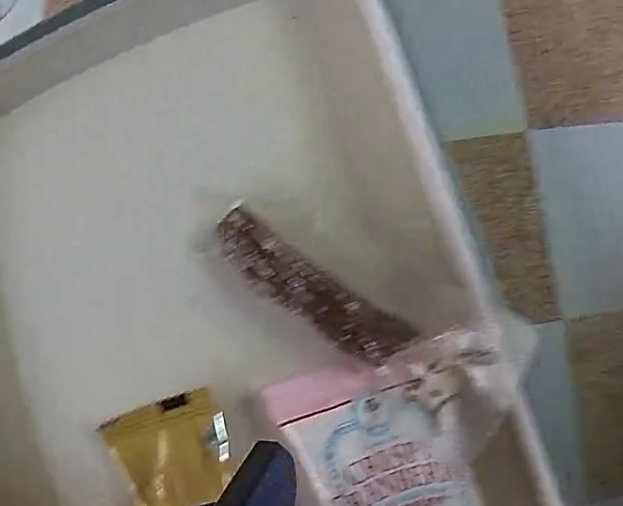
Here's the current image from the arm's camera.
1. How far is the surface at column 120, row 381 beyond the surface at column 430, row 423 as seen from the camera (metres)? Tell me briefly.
Roughly 0.031 meters farther from the camera.
